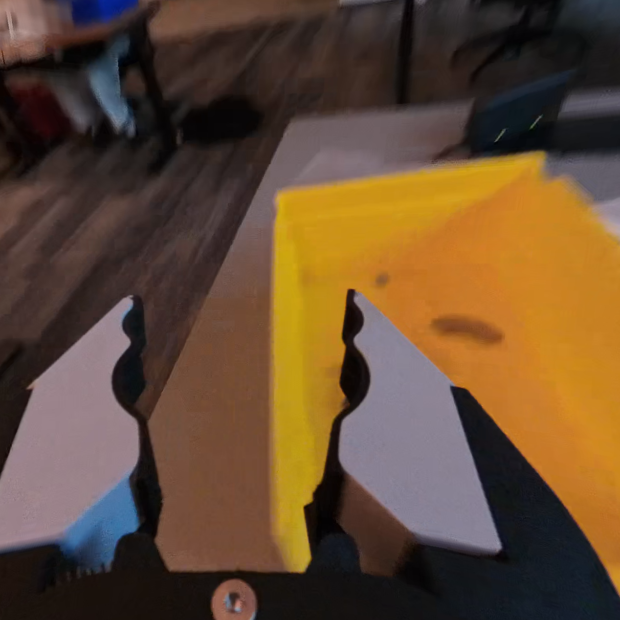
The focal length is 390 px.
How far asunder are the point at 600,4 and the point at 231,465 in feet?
13.09

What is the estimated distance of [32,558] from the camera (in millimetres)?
51

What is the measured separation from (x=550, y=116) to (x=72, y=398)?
678 mm

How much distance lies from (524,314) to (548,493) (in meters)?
0.32

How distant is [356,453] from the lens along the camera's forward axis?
0.07 meters

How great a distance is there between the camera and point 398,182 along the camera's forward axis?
36.2 centimetres

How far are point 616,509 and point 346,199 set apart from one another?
285 millimetres

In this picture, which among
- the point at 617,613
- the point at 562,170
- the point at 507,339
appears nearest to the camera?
the point at 617,613

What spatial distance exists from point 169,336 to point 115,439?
53.53 inches

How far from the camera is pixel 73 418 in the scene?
0.243ft

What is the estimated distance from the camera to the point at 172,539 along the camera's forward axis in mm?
255

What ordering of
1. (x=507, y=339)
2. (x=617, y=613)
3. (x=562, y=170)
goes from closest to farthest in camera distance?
(x=617, y=613)
(x=507, y=339)
(x=562, y=170)

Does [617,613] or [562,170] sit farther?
[562,170]

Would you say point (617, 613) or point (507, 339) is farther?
point (507, 339)

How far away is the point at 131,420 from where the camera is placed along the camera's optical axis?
0.247 ft

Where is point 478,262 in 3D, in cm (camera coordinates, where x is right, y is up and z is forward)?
(15.4, 4.3, 41.0)

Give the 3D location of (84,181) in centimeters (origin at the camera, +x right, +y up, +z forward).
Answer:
(-136.3, 77.1, 221.4)

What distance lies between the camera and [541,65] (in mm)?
2499

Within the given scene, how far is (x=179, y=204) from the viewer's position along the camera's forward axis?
1.93 meters

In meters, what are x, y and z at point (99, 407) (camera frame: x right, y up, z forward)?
(-0.046, -0.021, 0.078)

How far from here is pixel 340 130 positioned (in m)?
0.66
